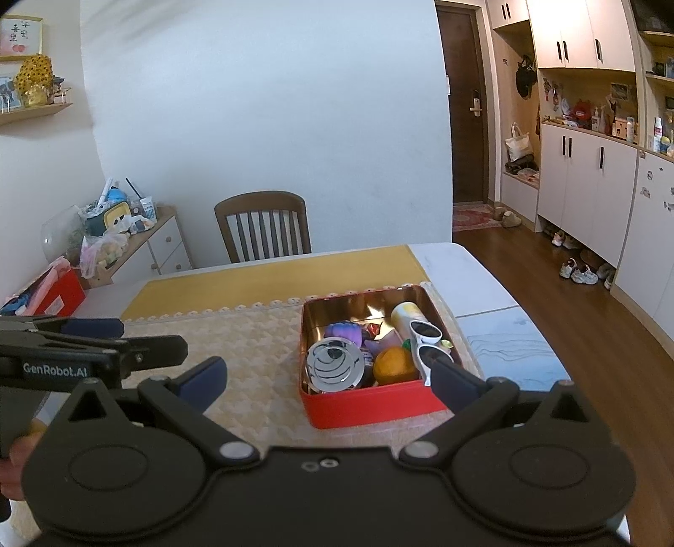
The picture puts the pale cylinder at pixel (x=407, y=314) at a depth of 40.9 cm.
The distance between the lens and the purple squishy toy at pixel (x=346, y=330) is 39.7 cm.
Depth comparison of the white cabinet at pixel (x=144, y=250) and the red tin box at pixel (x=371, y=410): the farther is the white cabinet.
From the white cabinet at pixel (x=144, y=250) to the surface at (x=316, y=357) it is 94.3 cm.
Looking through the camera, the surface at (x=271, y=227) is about 129.3 cm away.
